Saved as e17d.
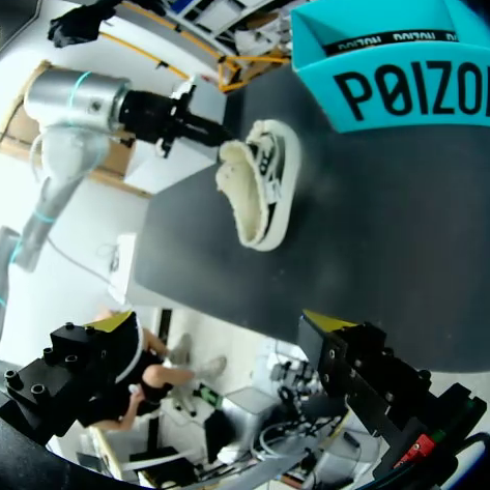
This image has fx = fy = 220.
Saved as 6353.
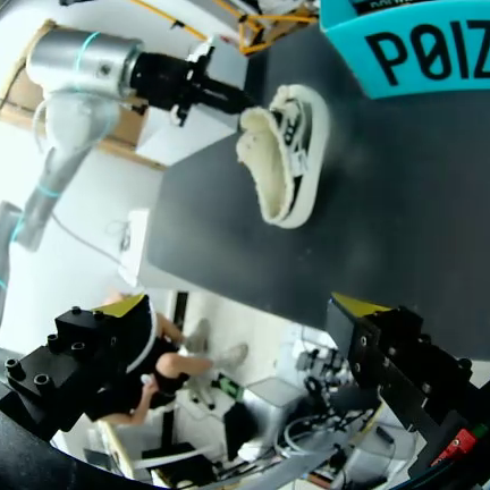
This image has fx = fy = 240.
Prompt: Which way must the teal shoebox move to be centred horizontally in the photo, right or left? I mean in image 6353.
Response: Left

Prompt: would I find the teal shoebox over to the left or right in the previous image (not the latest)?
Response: Right

